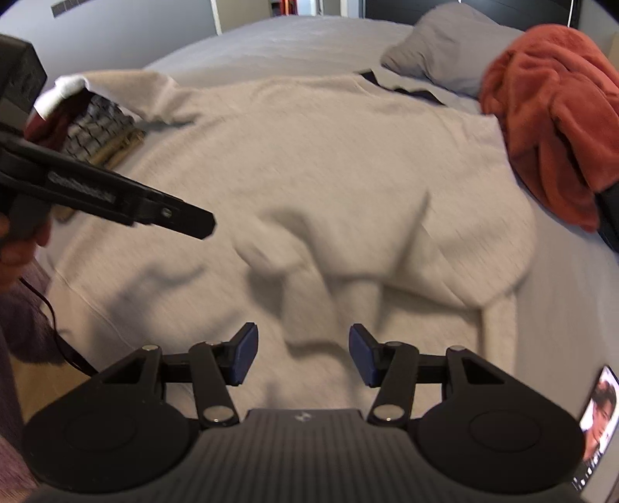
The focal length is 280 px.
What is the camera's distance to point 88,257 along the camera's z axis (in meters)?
0.27

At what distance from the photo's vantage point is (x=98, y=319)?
231mm

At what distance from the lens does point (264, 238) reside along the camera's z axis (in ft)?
0.55

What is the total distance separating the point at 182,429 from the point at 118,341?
0.23 meters

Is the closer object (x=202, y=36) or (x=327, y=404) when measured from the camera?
(x=327, y=404)

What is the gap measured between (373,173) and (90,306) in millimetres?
352

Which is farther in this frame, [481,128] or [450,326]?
[481,128]

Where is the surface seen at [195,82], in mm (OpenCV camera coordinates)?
(-273, -449, 582)

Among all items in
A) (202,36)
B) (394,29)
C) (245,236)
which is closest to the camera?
(245,236)

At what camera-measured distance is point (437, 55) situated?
514 mm

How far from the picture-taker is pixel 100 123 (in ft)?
1.19

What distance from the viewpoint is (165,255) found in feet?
0.89

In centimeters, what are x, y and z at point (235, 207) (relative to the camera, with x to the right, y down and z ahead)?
(-7.6, -5.9, 30.5)

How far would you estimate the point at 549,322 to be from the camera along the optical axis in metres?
0.22

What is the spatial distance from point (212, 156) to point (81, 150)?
0.25 meters

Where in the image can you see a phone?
(599, 414)

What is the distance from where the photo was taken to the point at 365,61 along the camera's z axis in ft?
2.02

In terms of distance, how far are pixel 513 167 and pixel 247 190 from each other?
392mm
